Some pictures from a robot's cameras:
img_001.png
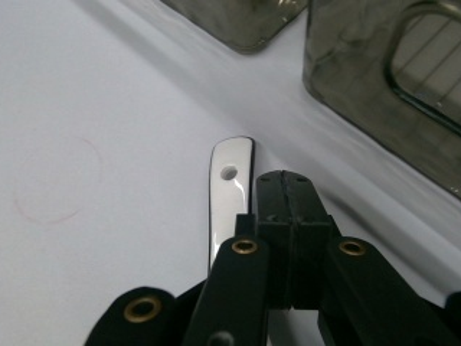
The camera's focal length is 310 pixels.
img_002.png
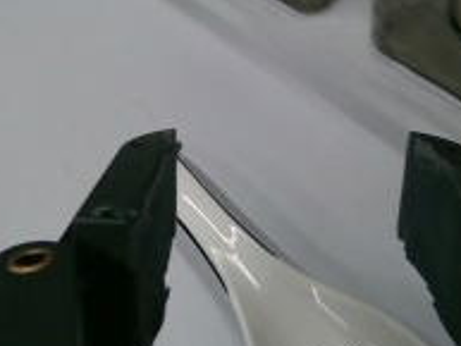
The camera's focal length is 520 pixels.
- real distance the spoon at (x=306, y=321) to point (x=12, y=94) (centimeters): 16.4
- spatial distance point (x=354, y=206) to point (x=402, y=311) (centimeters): 3.6
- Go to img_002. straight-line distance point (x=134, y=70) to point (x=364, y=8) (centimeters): 10.1
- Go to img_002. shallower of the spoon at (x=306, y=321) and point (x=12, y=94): spoon at (x=306, y=321)
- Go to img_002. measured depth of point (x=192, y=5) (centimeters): 23.3
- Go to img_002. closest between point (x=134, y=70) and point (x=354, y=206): point (x=354, y=206)
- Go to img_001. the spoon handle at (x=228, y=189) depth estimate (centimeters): 9.9
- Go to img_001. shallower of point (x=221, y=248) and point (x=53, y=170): point (x=221, y=248)
